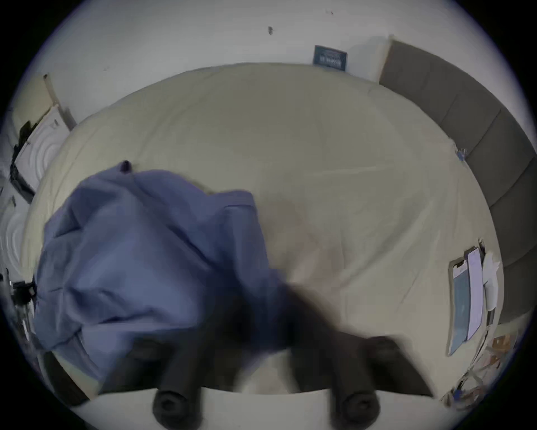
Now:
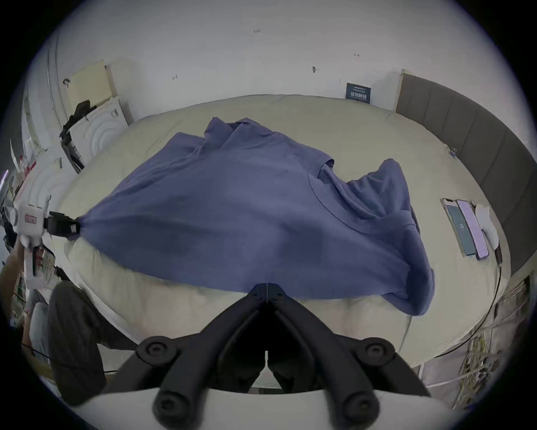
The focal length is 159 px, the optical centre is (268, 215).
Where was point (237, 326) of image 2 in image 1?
on the gripper
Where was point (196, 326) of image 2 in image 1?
out of view
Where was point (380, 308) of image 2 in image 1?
out of view
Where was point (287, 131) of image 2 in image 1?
[181, 142]
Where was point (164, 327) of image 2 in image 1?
out of view
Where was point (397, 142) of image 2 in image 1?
[392, 138]
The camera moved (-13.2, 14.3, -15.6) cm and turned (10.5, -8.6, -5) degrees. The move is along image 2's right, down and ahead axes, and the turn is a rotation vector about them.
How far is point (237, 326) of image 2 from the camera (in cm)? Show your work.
Same point in image 1: it moves with the camera, so can't triangulate
Depth by eye ≈ 6.3 cm
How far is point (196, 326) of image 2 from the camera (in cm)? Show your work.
Same point in image 1: out of view, so can't triangulate
Depth by eye ≈ 12.6 cm
